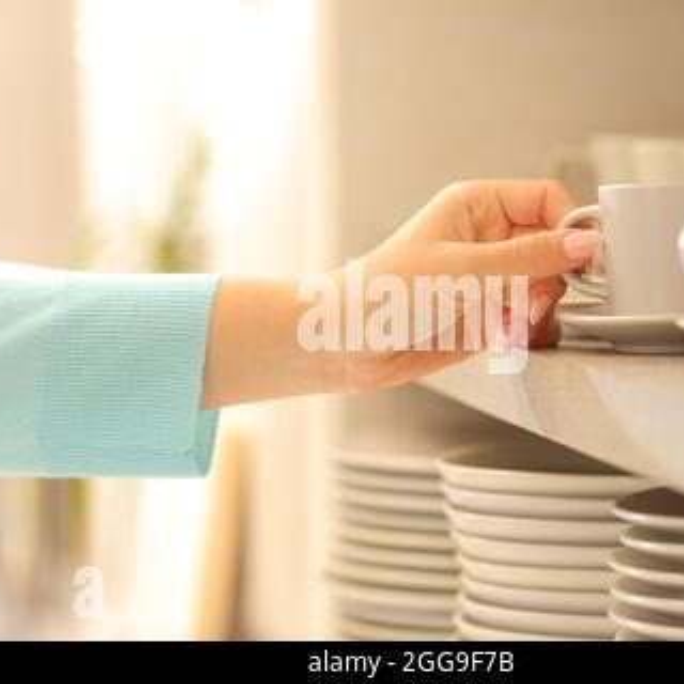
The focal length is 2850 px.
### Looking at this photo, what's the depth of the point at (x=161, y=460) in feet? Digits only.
7.4

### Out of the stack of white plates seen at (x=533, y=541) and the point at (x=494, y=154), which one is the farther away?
point at (x=494, y=154)

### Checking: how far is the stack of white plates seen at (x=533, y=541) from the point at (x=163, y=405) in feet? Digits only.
1.1

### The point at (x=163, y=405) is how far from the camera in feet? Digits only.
7.3

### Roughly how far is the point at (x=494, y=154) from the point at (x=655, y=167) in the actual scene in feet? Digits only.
1.5

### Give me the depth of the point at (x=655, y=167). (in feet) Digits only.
8.1

